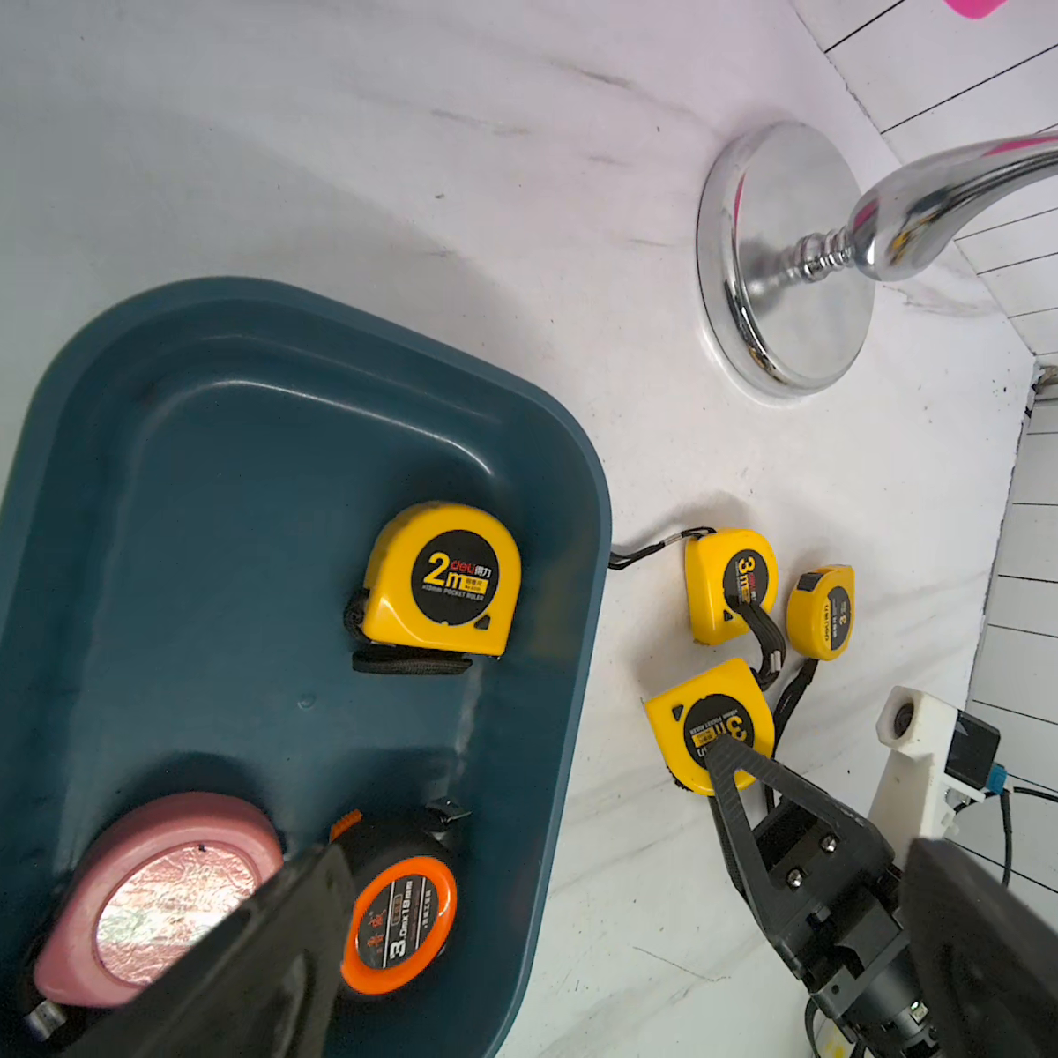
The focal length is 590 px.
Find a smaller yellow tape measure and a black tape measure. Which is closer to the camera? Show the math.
Smaller yellow tape measure: at (825, 611), depth ~ 38.3 cm
Black tape measure: at (398, 915), depth ~ 21.5 cm
Compare the depths: 21.5 < 38.3
Answer: black tape measure
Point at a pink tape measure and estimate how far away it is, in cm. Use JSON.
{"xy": [151, 902], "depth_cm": 18.3}
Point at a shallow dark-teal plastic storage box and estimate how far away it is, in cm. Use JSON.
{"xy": [321, 308], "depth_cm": 16.3}
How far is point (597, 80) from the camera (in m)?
0.283
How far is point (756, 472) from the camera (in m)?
0.375
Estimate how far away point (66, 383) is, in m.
0.132
